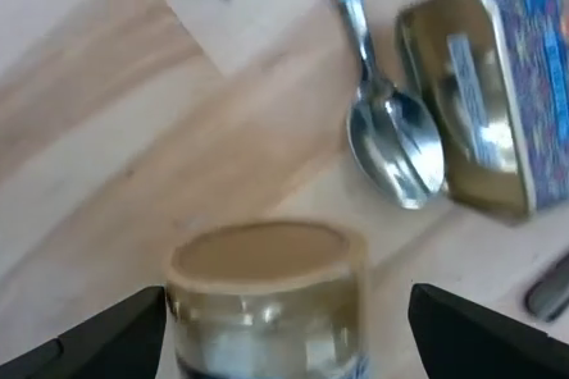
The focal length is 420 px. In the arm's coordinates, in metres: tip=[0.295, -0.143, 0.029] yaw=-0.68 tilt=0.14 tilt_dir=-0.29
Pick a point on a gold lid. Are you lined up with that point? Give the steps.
Gold lid: pixel (268, 329)
Spot straight below the gripper: (290, 301)
Error right in the image: about -0.008 m
Error up in the image: about 0.001 m
Image right, in the arm's axes = (cos(yaw), sin(yaw)) = (cos(-0.68), sin(-0.68)) = (0.778, -0.629)
Image up, in the arm's axes = (-sin(yaw), cos(yaw)) = (0.629, 0.778)
Move = error right * image right + error up * image up = -0.008 * (0.778, -0.629) + 0.001 * (0.629, 0.778) = (-0.006, 0.006) m
Goal = tip + move = (0.295, -0.143) + (-0.006, 0.006) = (0.289, -0.137) m
Length of the move = sqrt((-0.006)^2 + 0.006^2) = 0.008 m
Lined up (within 0.02 m)? 0.008 < 0.02, so yes
